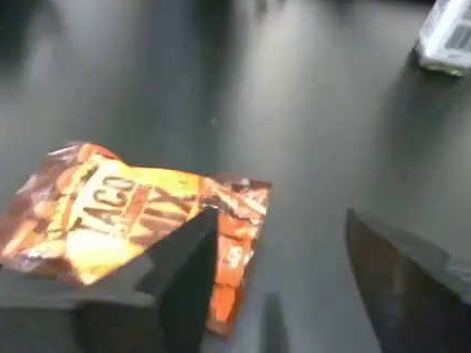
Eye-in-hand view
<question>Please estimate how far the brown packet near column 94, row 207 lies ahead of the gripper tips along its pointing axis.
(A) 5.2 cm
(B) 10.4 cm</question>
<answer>A</answer>
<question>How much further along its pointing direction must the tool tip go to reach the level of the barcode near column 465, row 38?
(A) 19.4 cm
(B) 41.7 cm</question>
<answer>A</answer>
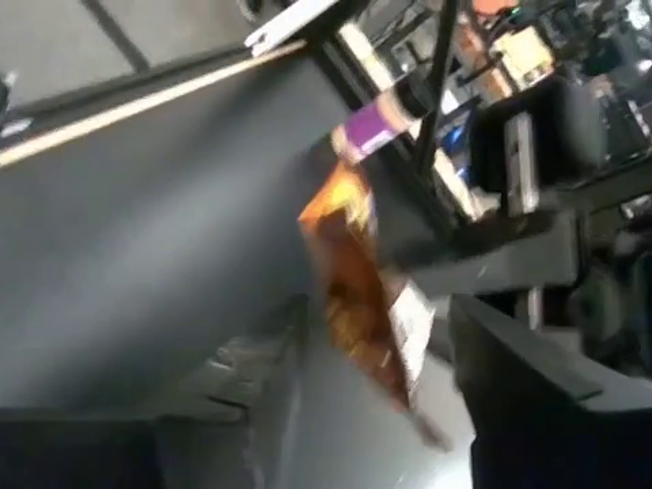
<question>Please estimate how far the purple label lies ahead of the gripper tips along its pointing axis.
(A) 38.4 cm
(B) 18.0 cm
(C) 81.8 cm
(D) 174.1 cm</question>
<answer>A</answer>
